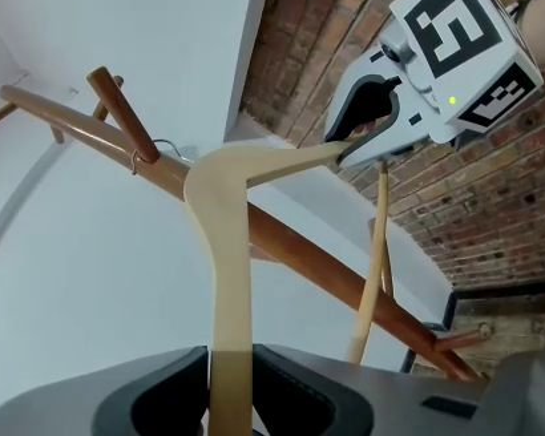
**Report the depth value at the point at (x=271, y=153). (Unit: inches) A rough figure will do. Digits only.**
6

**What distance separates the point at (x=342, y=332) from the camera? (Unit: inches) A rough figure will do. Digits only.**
29

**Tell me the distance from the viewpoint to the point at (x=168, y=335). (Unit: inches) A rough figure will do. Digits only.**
22

